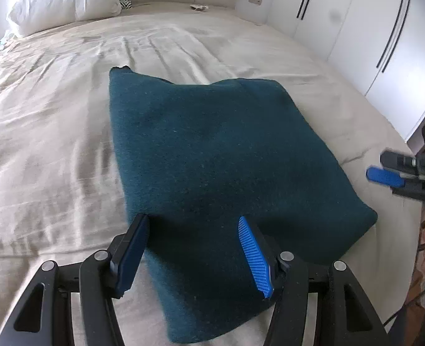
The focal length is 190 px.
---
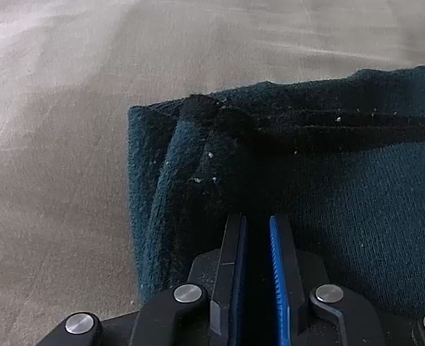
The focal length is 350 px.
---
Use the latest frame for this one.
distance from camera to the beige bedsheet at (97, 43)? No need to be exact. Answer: 189 mm.
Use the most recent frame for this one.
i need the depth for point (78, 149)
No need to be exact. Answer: 142 mm.
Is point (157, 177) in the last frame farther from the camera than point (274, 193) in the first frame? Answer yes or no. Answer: No.
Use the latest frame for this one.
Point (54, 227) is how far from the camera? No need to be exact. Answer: 120 mm.
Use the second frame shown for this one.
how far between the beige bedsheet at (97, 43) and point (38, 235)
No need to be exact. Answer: 122 mm.
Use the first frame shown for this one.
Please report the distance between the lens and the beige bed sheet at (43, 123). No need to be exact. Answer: 205 mm.
